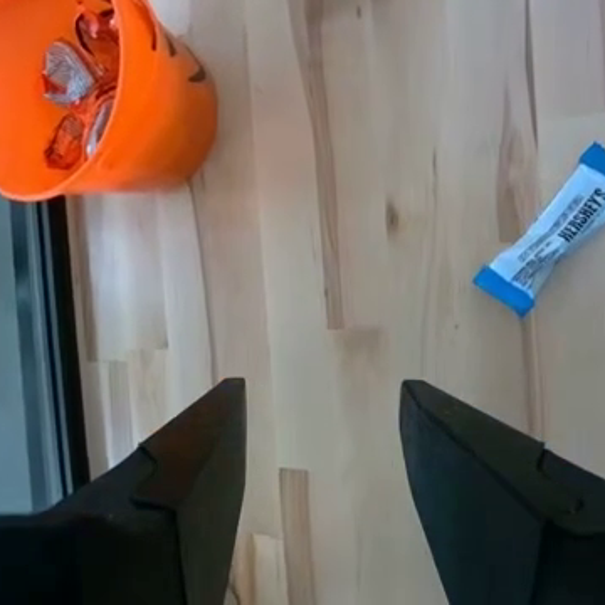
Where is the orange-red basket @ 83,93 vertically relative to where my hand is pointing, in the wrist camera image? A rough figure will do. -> 0.07 m up.
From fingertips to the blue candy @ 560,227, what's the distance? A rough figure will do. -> 0.23 m.
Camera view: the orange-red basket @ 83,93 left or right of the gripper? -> Left.
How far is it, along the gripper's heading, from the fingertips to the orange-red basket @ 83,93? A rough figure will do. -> 0.27 m.
